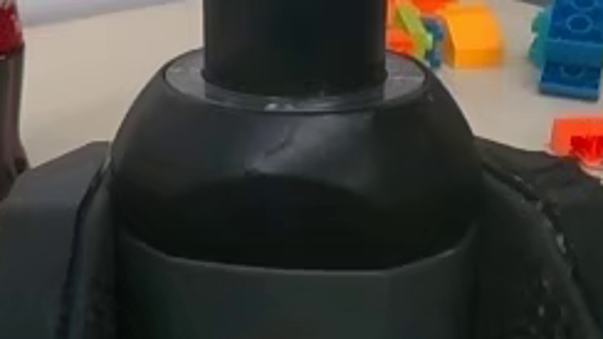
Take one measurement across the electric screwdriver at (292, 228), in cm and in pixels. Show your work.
Actual size ≈ 3.1 cm
Edges: (114, 228), (475, 228)
Size in the image = 475 - 114 = 361 px
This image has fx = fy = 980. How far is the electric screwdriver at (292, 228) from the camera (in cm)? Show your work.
Depth = focal length × actual size / size in the image = 980 × 3.1 / 361 = 8.4 cm
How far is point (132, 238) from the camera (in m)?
0.08
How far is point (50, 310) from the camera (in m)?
0.07
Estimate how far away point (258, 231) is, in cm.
7.8
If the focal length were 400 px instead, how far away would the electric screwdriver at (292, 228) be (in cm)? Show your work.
Depth = focal length × actual size / size in the image = 400 × 3.1 / 361 = 3.4 cm
